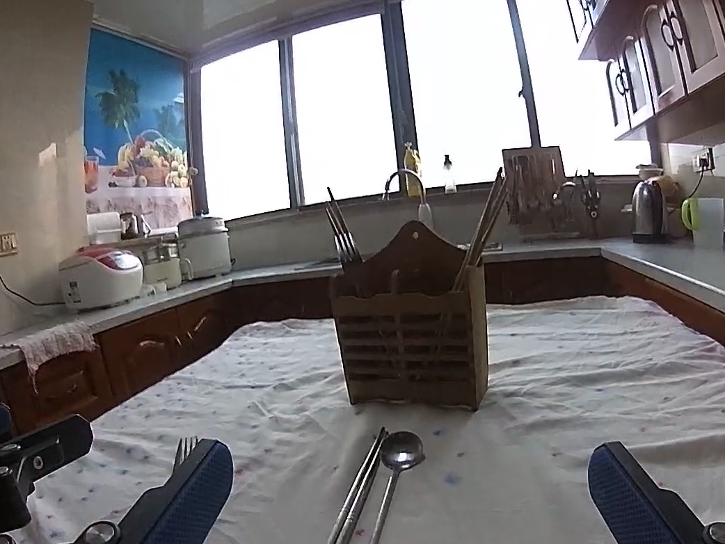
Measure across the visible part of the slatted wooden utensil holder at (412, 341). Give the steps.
Physical span ≈ 19.2 cm
Edge pixels: (405, 224), (412, 402)
Span in the image = √((412 − 405)² + (402 − 224)²) = 178 px
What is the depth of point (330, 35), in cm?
207.5
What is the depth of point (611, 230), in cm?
171.3
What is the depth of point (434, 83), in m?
2.030
